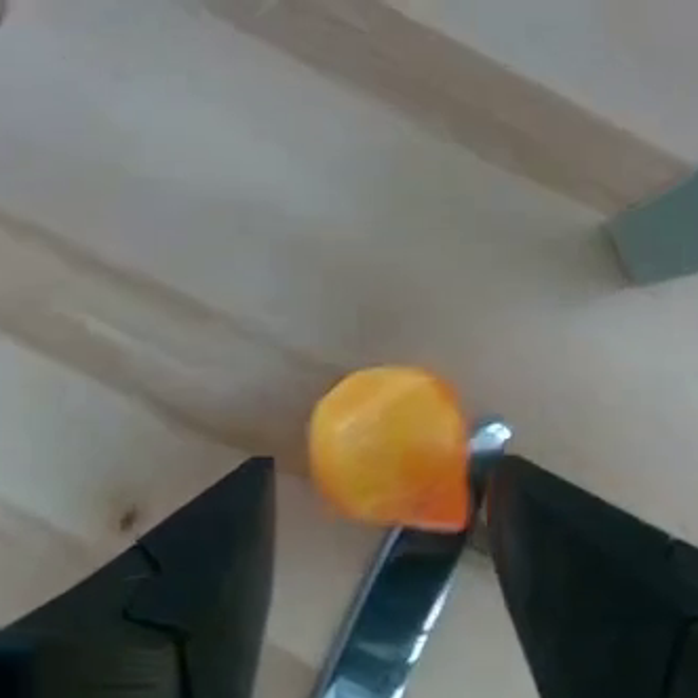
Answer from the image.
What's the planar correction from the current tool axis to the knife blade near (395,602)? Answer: right: 0.2 cm, down: 3.7 cm
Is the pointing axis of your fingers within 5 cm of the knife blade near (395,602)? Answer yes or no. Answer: yes
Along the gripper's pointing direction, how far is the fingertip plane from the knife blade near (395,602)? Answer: about 1.9 cm
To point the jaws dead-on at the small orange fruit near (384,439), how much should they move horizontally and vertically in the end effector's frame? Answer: left: 0.1 cm, up: 0.4 cm
